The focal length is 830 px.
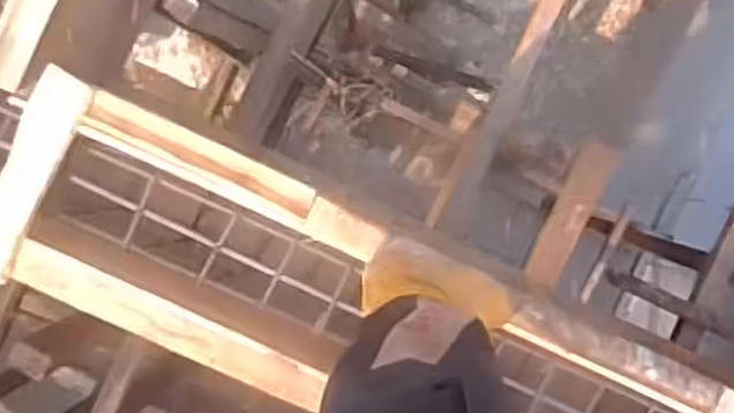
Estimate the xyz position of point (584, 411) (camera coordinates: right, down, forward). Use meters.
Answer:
(0.376, 0.353, 1.385)

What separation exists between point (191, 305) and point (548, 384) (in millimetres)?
612

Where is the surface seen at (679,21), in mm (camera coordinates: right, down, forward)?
(1041, -614, 2649)

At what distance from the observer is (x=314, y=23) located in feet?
9.206

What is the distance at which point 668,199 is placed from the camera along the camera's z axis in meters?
2.661

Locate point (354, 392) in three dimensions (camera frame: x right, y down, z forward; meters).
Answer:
(-0.007, 0.155, 0.695)

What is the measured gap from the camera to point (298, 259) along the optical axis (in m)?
1.793

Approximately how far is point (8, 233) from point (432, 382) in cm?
95.3

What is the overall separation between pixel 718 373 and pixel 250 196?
1.137 meters

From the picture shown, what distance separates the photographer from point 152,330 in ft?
4.512

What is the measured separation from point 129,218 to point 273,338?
12.71 inches

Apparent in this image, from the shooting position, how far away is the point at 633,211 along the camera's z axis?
8.735 ft

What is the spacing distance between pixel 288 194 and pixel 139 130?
0.857 ft

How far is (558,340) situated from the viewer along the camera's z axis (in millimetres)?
1365

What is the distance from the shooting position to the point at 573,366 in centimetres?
137.4

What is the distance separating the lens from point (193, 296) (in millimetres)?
1430

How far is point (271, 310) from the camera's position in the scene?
142.8 cm

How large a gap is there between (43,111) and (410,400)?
3.076ft
